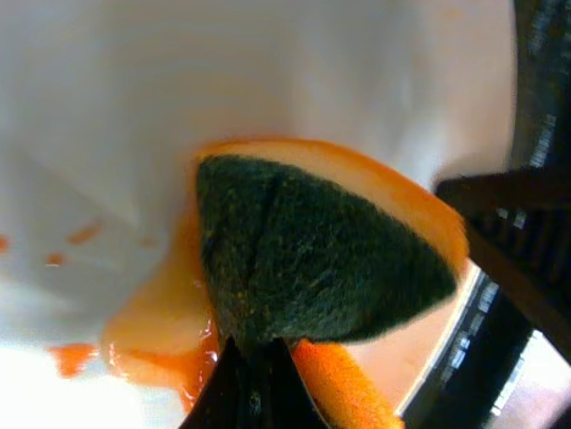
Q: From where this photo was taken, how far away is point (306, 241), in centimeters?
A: 9
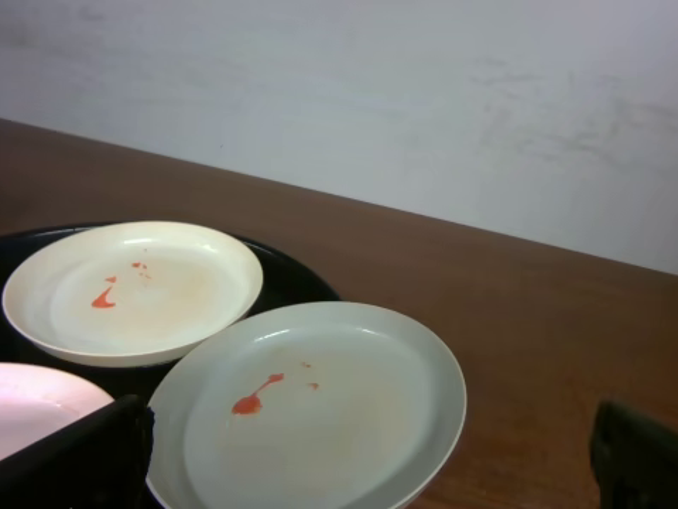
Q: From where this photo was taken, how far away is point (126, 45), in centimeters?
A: 63
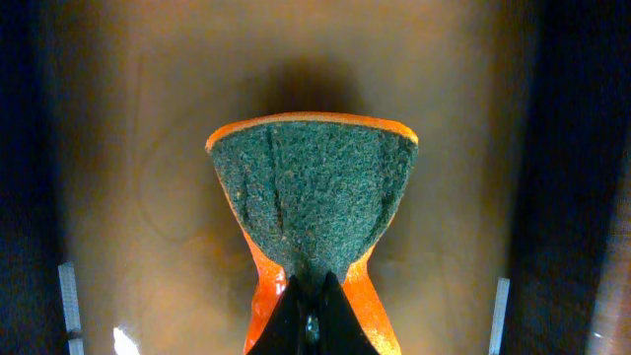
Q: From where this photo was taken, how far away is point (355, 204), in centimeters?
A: 9
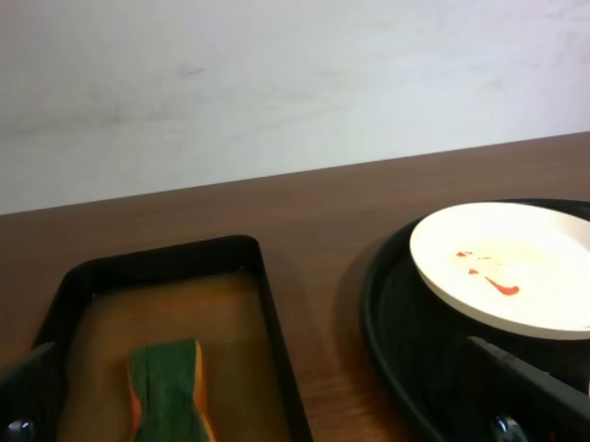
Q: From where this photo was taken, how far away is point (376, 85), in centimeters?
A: 59
